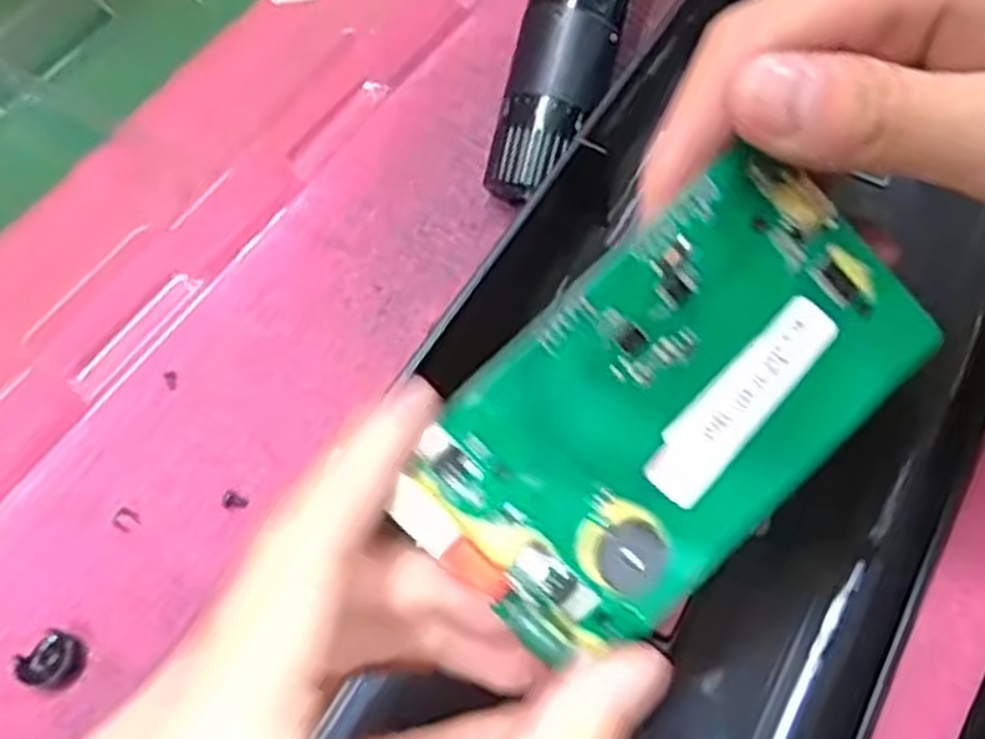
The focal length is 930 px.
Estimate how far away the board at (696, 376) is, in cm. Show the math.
Edges: (480, 589), (847, 221)
Physical span ≈ 10.5 cm
Apparent span = √((847 - 480)² + (589 - 221)²) = 520 px
Depth = focal length · physical span / apparent span = 930 · 10.5 / 520 = 18.8 cm
